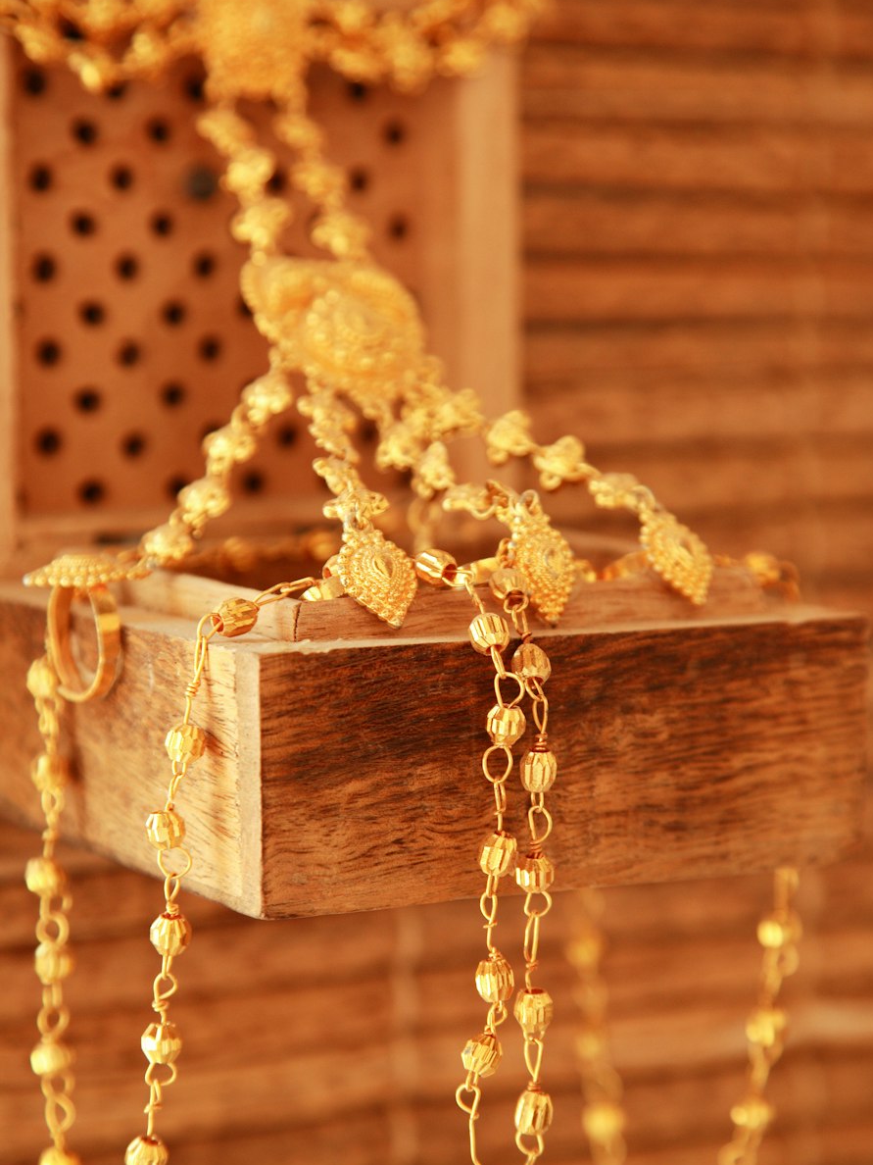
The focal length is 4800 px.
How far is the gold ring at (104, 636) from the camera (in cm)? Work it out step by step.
Edge pixels: (75, 588), (75, 703)
True size ≈ 2.1 cm
Size in pixels = 703 − 588 = 115 px
Distance = focal length × true size ÷ size in pixels = 4800 × 2.1 ÷ 115 = 87.7 cm
